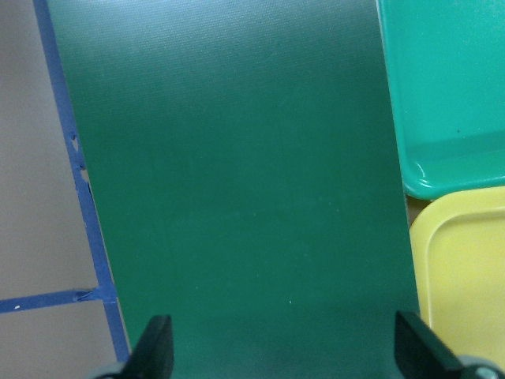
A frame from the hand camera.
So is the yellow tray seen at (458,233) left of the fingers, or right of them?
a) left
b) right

b

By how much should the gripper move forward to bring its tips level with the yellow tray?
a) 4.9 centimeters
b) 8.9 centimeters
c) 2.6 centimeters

b

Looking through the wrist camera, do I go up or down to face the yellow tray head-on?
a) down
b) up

b

